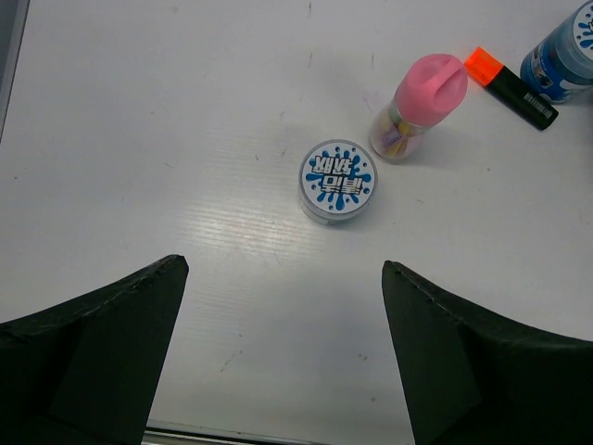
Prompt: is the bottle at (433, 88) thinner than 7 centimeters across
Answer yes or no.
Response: Yes

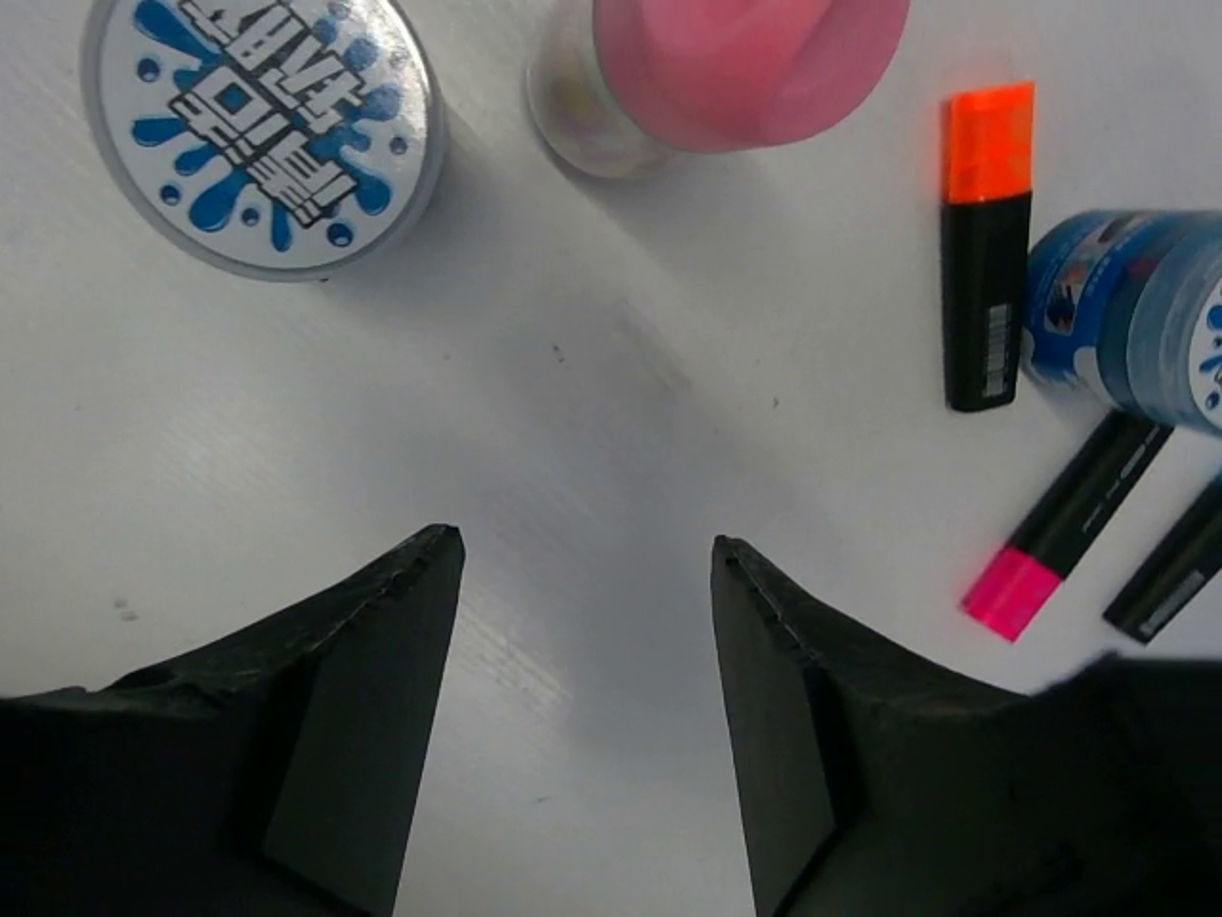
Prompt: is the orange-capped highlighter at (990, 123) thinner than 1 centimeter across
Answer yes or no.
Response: No

